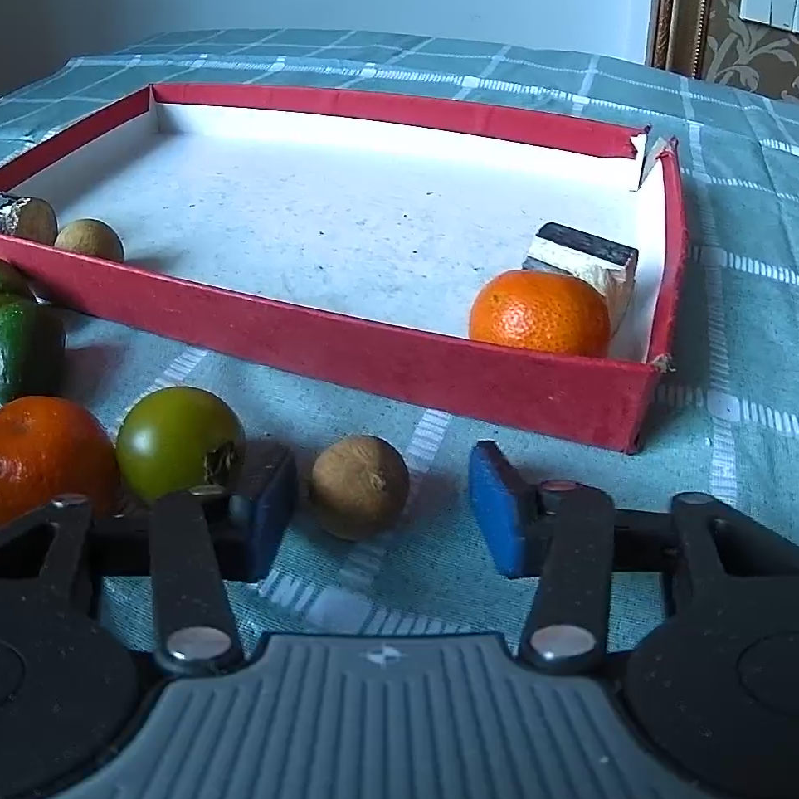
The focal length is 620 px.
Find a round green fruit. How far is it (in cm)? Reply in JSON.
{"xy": [177, 439], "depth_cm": 14.4}
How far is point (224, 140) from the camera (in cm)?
36.3
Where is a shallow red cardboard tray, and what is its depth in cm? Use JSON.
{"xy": [354, 340], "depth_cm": 18.0}
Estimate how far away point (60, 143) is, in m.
0.313
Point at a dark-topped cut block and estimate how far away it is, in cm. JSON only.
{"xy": [583, 256], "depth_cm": 19.9}
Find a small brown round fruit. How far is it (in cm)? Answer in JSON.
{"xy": [358, 486], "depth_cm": 14.2}
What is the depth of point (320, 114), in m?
0.348
